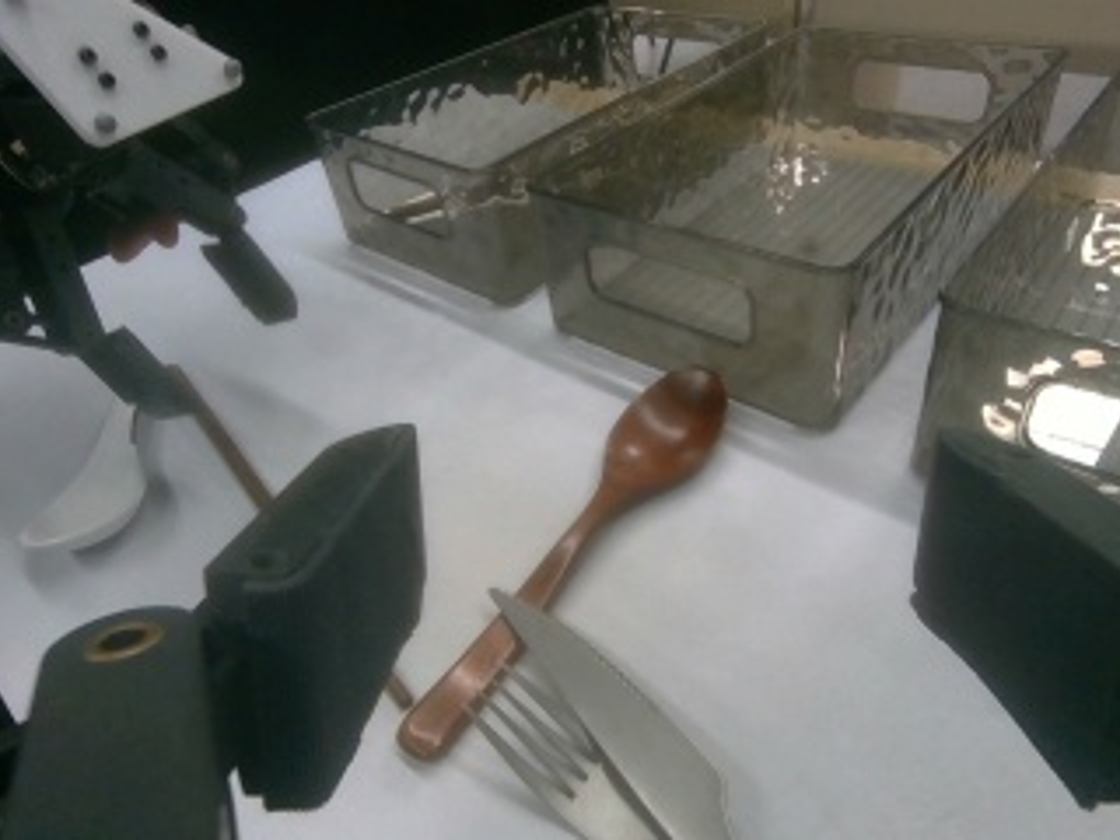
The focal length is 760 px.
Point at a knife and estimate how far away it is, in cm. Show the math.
Location: (659, 764)
Endpoints: (591, 730), (636, 691)
Size in pixels = √((636 - 591)² + (730 - 691)²) = 60 px
True size ≈ 1.7 cm
Depth = focal length · true size / size in pixels = 760 · 1.7 / 60 = 21.5 cm
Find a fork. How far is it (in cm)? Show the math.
Location: (547, 747)
Endpoints: (540, 796), (592, 744)
Size in pixels = √((592 - 540)² + (796 - 744)²) = 74 px
True size ≈ 2.0 cm
Depth = focal length · true size / size in pixels = 760 · 2.0 / 74 = 20.5 cm
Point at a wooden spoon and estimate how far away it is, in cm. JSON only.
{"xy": [666, 432], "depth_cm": 29.3}
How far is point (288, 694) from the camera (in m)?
0.066
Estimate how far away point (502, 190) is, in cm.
36.4
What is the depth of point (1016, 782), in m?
0.202
